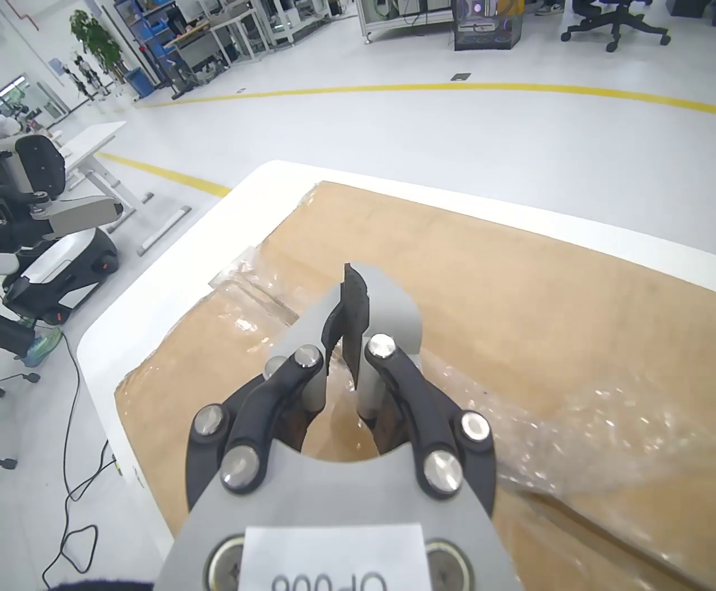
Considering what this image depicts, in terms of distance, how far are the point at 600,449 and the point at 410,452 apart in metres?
0.091

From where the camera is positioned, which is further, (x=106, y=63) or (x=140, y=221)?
(x=106, y=63)

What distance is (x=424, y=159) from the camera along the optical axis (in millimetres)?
1456

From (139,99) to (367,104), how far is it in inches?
198.23

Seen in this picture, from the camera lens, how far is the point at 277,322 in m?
0.177

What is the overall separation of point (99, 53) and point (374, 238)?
6.708 m

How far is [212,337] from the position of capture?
0.605 feet

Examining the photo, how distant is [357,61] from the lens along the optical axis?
2.586m

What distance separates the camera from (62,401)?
1.265 m

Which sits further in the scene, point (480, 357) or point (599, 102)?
point (599, 102)

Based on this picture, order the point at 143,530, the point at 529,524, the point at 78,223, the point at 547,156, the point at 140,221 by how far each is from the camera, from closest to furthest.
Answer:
the point at 529,524
the point at 78,223
the point at 143,530
the point at 547,156
the point at 140,221

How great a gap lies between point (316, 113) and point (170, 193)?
139.2 cm

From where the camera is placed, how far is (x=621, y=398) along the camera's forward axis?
98 mm

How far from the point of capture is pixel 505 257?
148 mm

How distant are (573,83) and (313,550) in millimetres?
2290

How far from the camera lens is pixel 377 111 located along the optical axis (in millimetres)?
1914

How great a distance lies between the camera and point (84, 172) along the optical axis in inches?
57.69

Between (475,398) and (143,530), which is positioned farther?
(143,530)

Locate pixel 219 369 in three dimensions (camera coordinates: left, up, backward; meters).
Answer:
(0.081, -0.054, -0.169)

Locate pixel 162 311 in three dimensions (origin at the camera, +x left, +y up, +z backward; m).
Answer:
(0.330, -0.048, -0.475)

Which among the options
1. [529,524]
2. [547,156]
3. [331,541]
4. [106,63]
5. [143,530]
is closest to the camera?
[331,541]

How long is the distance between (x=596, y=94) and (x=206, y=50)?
197.21 inches

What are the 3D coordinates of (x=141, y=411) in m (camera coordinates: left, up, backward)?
(0.132, -0.082, -0.168)
